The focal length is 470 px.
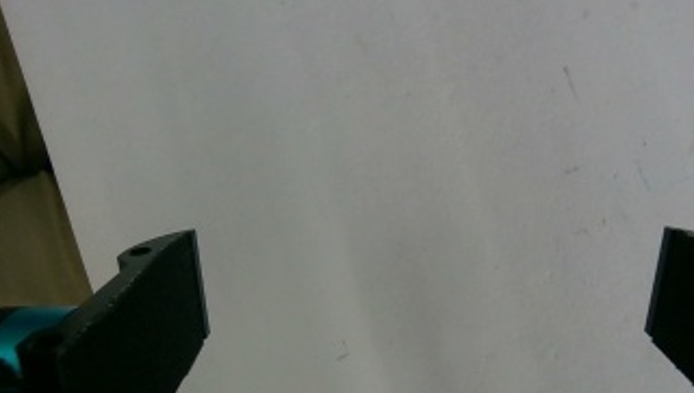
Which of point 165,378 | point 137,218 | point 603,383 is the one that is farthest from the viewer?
point 137,218

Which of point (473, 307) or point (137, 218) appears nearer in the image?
point (473, 307)

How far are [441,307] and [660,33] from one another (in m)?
0.155

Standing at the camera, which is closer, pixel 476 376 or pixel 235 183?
pixel 476 376

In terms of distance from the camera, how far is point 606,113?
20.1 centimetres

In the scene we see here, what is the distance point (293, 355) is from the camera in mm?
205

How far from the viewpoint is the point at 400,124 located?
21.2 centimetres

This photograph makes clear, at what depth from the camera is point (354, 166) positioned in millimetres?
213

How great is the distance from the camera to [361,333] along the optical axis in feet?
0.666

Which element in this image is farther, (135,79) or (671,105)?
(135,79)

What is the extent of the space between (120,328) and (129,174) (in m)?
0.169

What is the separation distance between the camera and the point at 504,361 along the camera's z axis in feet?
0.636

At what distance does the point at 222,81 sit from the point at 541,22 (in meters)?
0.148

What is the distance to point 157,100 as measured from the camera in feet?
0.748

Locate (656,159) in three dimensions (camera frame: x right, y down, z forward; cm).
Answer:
(13.4, -1.6, 19.6)

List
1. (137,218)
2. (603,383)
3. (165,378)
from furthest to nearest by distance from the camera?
(137,218), (603,383), (165,378)

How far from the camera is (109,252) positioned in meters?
0.222

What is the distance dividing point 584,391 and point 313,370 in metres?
0.115

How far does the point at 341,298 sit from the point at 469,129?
0.094 meters

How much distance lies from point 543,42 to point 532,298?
4.47 inches

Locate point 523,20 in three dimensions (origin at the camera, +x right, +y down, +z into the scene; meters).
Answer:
(0.080, -0.079, 0.211)

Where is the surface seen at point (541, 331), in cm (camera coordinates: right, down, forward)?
(8.3, 5.7, 19.3)

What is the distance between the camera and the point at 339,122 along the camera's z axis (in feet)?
0.708
